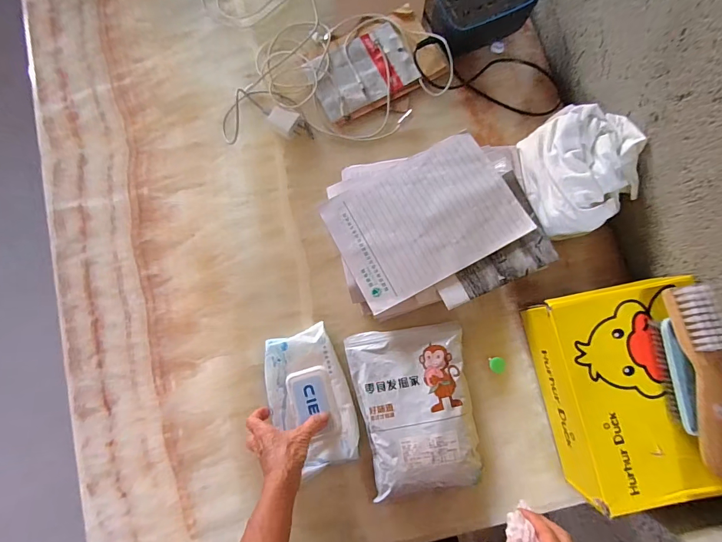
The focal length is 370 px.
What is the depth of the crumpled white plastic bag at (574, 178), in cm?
53.6
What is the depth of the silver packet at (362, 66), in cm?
62.5
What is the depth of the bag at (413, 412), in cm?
53.3
